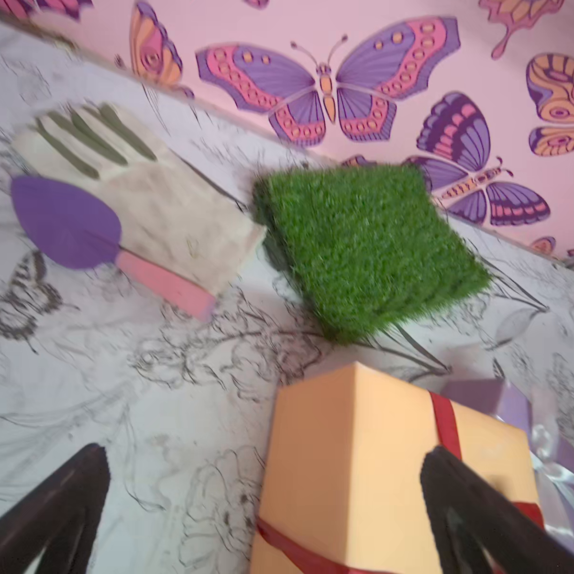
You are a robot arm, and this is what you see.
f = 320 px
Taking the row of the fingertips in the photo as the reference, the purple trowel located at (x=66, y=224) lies above it.
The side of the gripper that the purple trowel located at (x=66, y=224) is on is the left.
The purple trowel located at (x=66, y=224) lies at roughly 11.8 in from the camera.
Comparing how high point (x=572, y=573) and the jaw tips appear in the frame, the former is lower.
